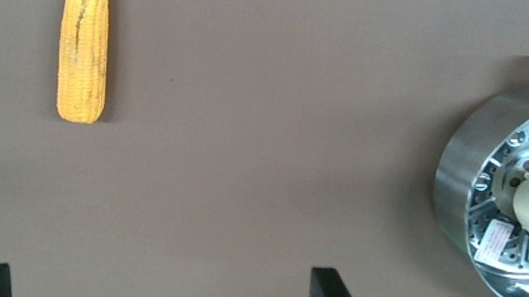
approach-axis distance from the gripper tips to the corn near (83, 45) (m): 0.355
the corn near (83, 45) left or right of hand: left
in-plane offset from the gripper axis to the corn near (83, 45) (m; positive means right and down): -0.101, -0.068
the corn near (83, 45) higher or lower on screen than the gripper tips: higher
